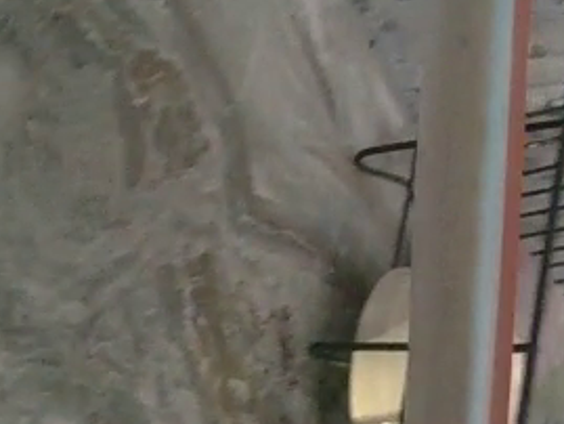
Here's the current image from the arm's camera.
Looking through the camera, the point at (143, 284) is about 29.7 cm away.
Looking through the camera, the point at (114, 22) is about 28.7 cm away.
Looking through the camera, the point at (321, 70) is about 41.6 cm away.
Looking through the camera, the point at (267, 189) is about 36.9 cm away.
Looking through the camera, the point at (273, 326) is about 37.3 cm away.
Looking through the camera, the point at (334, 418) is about 42.6 cm away.
